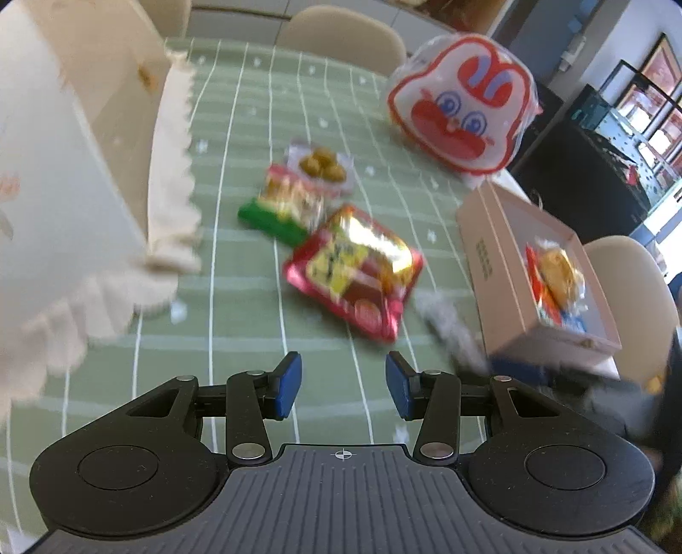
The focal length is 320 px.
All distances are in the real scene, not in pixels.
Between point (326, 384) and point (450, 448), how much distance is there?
0.151 m

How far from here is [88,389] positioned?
14.0 centimetres

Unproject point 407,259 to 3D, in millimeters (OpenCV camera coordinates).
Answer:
(58, -20, 279)

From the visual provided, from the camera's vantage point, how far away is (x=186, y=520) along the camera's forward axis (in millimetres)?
39

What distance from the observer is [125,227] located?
0.584 ft

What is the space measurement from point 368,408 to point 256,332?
9.2 cm

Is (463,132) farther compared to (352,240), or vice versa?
(463,132)

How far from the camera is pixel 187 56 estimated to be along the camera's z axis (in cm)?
39.7

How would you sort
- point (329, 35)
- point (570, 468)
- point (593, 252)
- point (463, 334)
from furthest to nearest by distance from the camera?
1. point (329, 35)
2. point (593, 252)
3. point (463, 334)
4. point (570, 468)

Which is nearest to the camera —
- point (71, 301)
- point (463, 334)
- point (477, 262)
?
point (71, 301)

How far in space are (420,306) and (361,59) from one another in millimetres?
858

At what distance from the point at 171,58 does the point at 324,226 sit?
0.425 metres

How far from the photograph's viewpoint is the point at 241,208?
0.254 m

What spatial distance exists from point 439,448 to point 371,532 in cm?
2.7

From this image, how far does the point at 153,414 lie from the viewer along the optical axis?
0.239ft

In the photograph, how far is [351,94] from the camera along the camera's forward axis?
0.495 meters

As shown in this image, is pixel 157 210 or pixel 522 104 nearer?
pixel 157 210

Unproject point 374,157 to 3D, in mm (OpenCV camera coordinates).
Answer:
(42, -162, 394)

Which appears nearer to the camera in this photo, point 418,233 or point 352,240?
point 352,240

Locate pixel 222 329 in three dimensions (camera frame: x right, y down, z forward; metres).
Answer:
(-0.080, 0.032, 0.200)

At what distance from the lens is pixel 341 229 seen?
269 mm

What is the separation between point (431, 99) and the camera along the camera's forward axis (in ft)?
1.245

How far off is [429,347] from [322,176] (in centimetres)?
20.0
